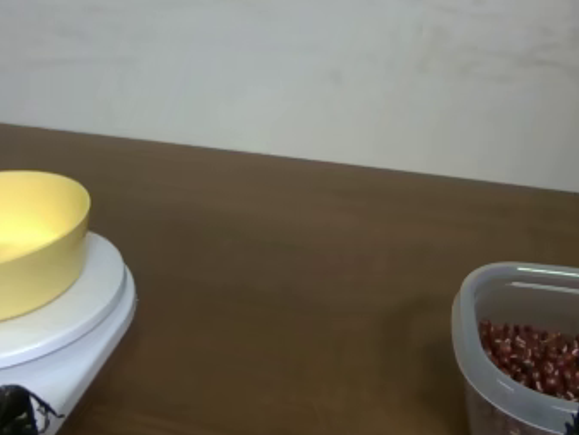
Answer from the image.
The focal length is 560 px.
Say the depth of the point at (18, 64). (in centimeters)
66.0 centimeters.
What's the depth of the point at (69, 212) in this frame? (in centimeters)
37.3 centimeters.
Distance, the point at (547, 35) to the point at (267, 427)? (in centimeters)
44.7 centimeters.
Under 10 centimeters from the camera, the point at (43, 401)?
No.
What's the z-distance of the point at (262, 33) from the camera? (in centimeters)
58.3 centimeters.
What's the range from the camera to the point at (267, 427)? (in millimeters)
307 millimeters.
